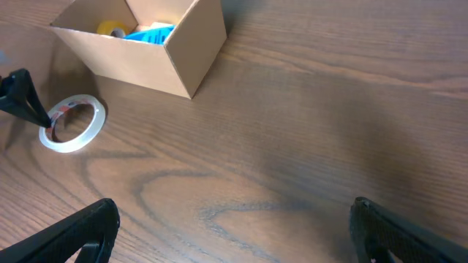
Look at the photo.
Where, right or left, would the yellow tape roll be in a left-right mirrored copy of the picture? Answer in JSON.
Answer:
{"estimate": "right"}
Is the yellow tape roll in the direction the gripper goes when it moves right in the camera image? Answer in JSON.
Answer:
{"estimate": "no"}
